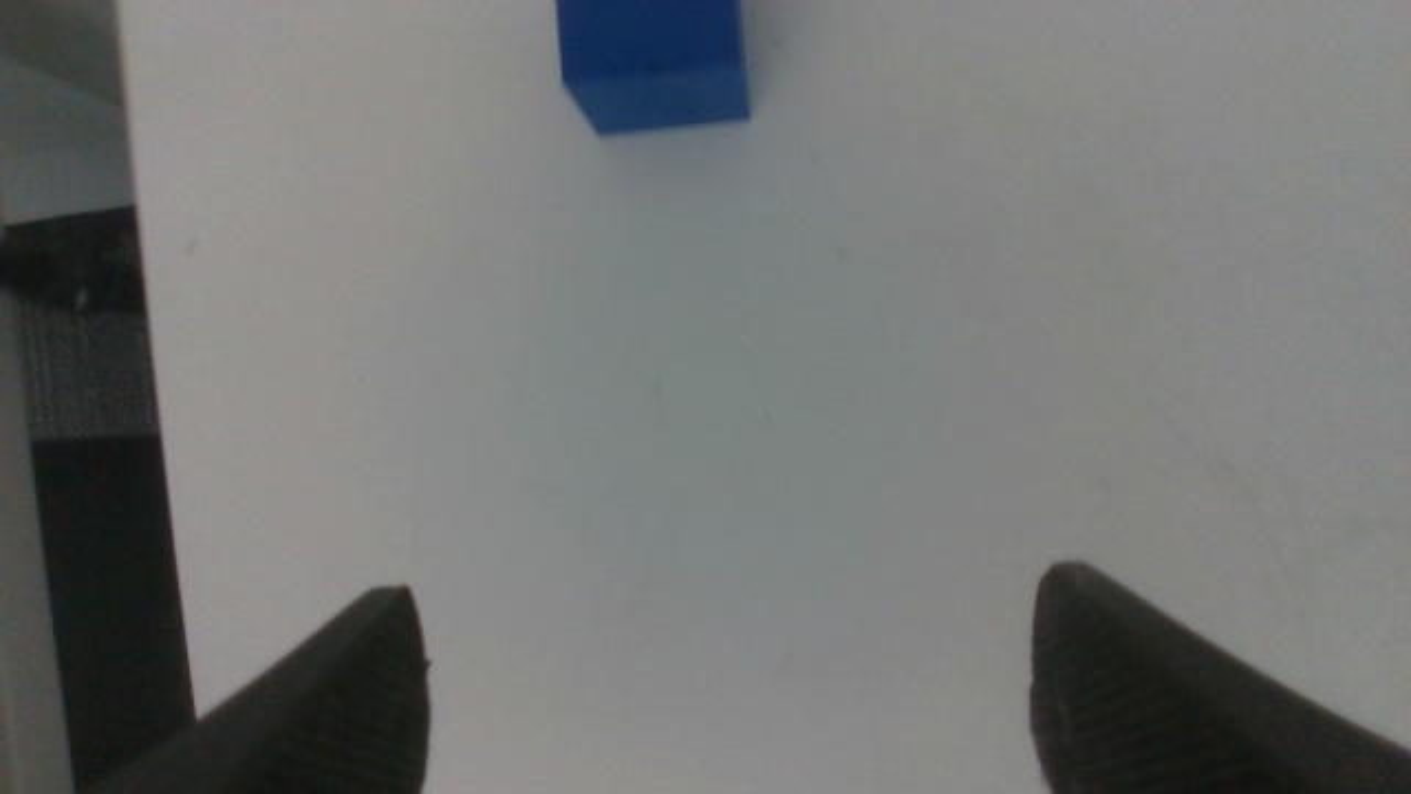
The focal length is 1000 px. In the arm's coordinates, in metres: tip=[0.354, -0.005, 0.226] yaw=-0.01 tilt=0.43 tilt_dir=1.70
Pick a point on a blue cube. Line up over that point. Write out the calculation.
Blue cube: pixel (653, 62)
Going straight down, the gripper lands at: (764, 532)
Error right in the image ~ -0.024 m
Error up in the image ~ 0.134 m
Image right, in the arm's axes = (cos(yaw), sin(yaw)) = (cos(-0.01), sin(-0.01)) = (1.000, -0.010)
Image up, in the arm's axes = (-sin(yaw), cos(yaw)) = (0.010, 1.000)
Move = error right * image right + error up * image up = -0.024 * (1.000, -0.010) + 0.134 * (0.010, 1.000) = (-0.023, 0.134) m
New position = tip + move = (0.354, -0.005) + (-0.023, 0.134) = (0.331, 0.129) m
Distance to move = sqrt((-0.023)**2 + 0.134**2) = 0.136 m
Lined up to begin with (within 0.02 m)? 0.136 >= 0.02, so no
